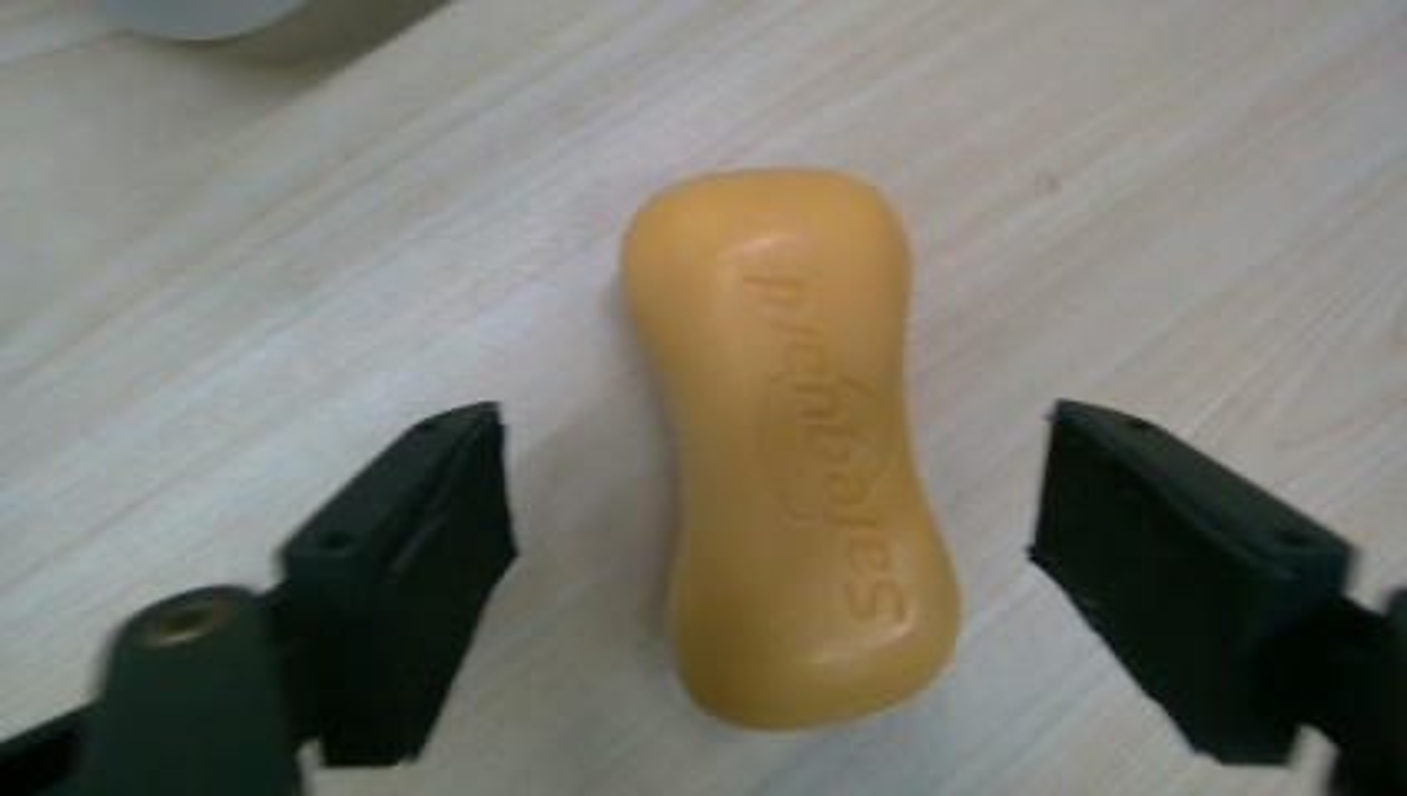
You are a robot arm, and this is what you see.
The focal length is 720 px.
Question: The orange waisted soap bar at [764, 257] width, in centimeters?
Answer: approximately 3.7 centimetres

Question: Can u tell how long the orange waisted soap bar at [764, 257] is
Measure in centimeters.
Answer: approximately 8.8 centimetres

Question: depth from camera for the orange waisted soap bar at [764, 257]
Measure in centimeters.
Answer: approximately 11.1 centimetres

